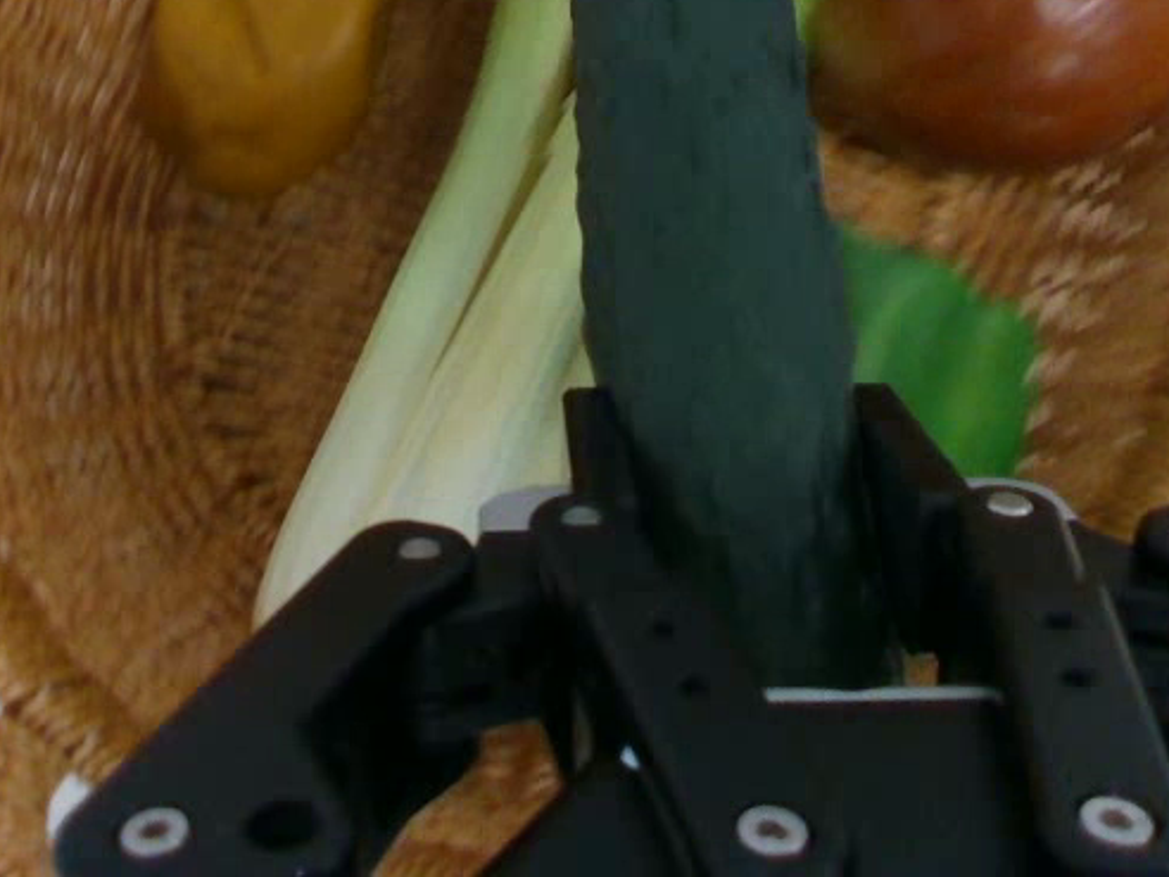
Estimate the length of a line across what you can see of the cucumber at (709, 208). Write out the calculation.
Actual size ≈ 3.0 cm
Edge pixels: (584, 223), (820, 196)
Apparent size = √((820 − 584)² + (223 − 196)²) = 238 px
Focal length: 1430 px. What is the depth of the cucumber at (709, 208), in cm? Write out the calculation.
Depth = focal length × actual size ÷ apparent size = 1430 × 3.0 ÷ 238 = 18.0 cm
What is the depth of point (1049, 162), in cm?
30.5
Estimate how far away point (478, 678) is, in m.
0.143
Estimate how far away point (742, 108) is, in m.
0.180
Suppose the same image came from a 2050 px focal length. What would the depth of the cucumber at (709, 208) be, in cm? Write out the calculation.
Depth = focal length × actual size ÷ apparent size = 2050 × 3.0 ÷ 238 = 25.8 cm
